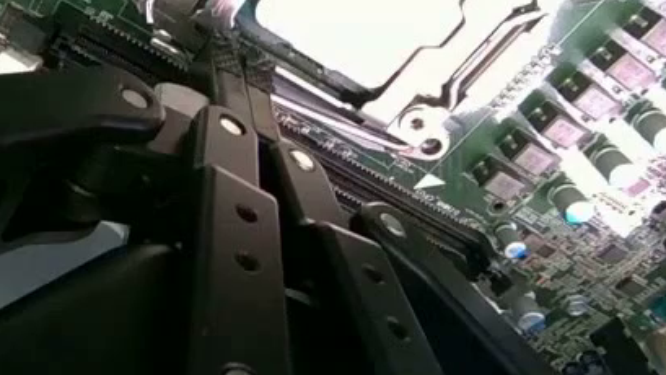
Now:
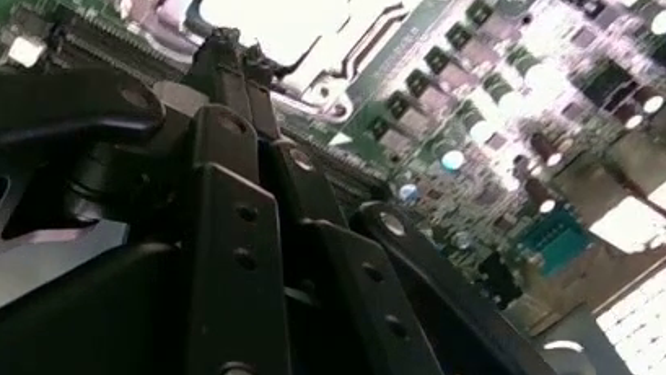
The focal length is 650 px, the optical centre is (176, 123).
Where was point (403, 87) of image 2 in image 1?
[518, 115]
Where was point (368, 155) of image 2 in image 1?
[464, 202]
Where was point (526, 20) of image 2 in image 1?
out of view
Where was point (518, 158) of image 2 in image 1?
[661, 207]
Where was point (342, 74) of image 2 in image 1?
[443, 100]
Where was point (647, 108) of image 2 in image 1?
out of view
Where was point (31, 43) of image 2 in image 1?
[22, 57]
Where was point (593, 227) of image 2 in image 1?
out of view
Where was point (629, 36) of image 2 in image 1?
out of view
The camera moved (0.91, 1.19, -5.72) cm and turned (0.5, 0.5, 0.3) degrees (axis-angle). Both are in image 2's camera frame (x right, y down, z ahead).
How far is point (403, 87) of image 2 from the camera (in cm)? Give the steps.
In image 1: (518, 115)
Lens distortion: small
Corrected for the turn = (518, 115) rotated by (-0.5, -0.5, -0.3) degrees = (511, 119)
Parallax in x = 511 - 403 = 108 px
Pixels from centre = 511 - 176 = 335 px
Depth = (focal length * move right - pixels from centre * move ahead) / parallax = (650 * 0.91 - 335 * (-5.72)) / 108 = (591.5 - (-1916.2)) / 108 = 2507.7 / 108 = 23.2 cm
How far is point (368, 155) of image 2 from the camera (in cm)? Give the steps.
In image 1: (464, 202)
Lens distortion: small
Corrected for the turn = (464, 202) rotated by (-0.5, -0.5, -0.3) degrees = (458, 206)
Parallax in x = 458 - 368 = 90 px
Pixels from centre = 458 - 176 = 282 px
Depth = (focal length * move right - pixels from centre * move ahead) / parallax = (650 * 0.91 - 282 * (-5.72)) / 90 = (591.5 - (-1613.04)) / 90 = 2204.54 / 90 = 24.5 cm
